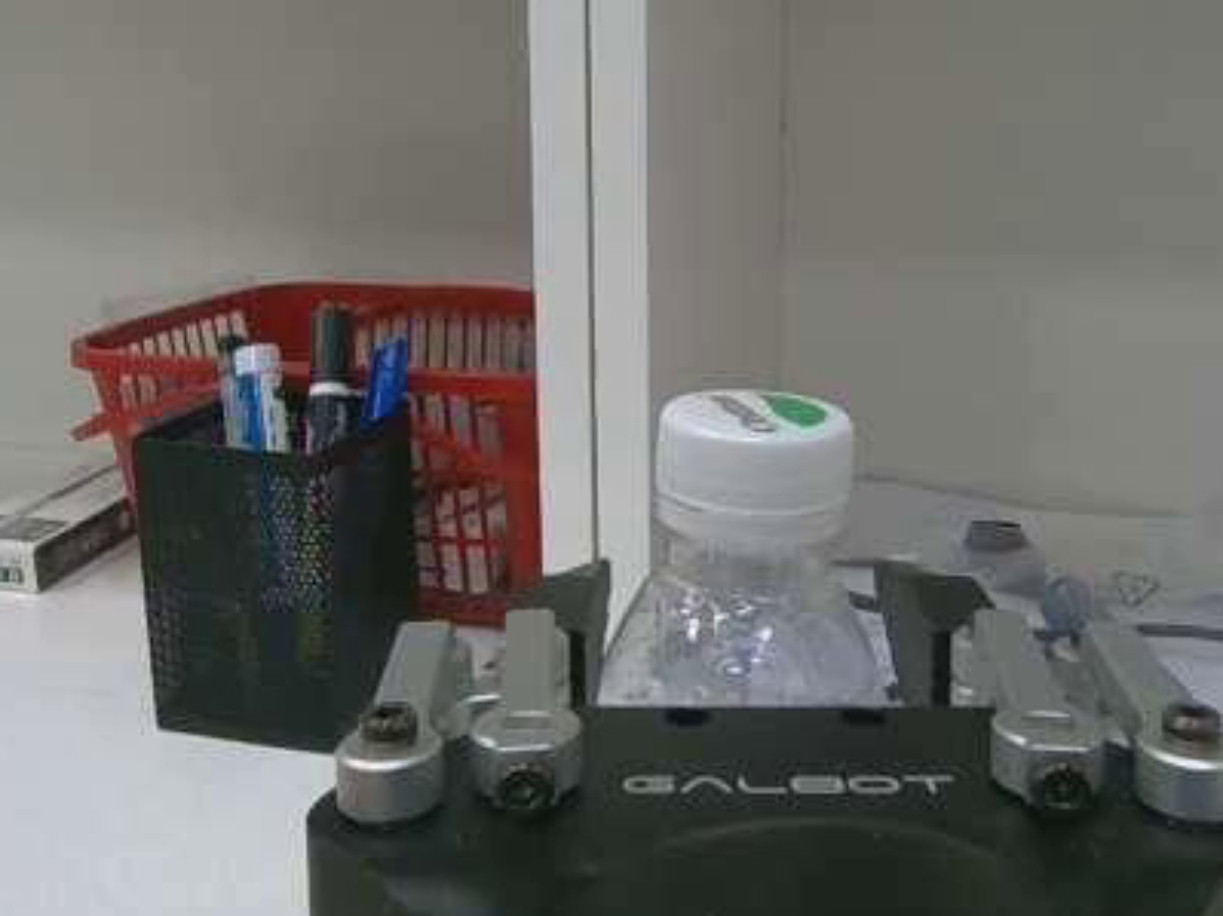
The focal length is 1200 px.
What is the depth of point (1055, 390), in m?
0.592
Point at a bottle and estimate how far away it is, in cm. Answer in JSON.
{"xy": [752, 583], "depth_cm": 20.1}
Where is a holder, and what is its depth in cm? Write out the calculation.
Location: (277, 577)
Opposite edges: (146, 586), (419, 576)
Size in pixels = sqrt((419 - 146)^2 + (586 - 576)^2) = 273 px
Physical size: about 9.7 cm
Depth = focal length * physical size / size in pixels = 1200 * 9.7 / 273 = 42.6 cm
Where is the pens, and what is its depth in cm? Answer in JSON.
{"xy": [332, 359], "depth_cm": 45.9}
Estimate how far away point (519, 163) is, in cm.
63.2
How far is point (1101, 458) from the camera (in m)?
0.593
